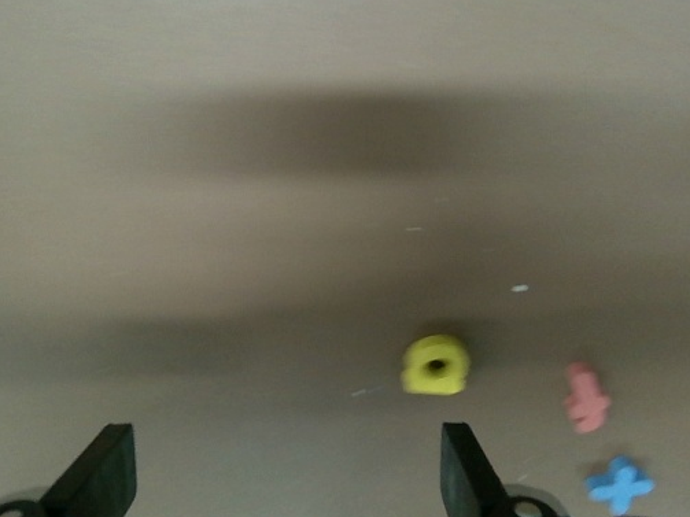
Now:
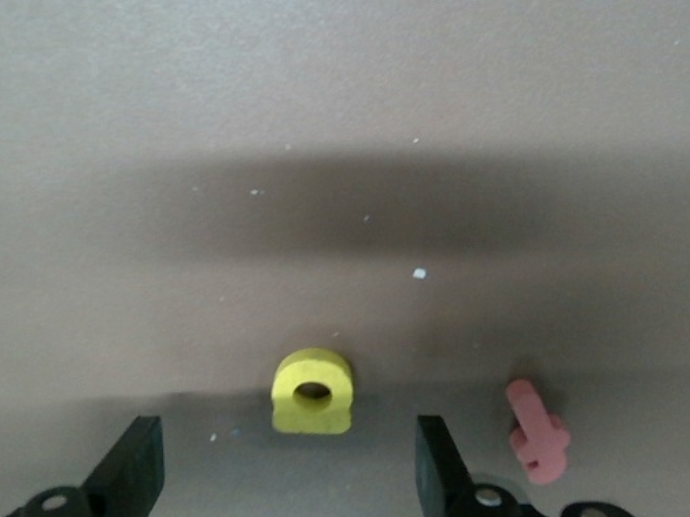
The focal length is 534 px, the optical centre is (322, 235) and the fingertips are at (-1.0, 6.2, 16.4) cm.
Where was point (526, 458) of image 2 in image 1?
[574, 415]
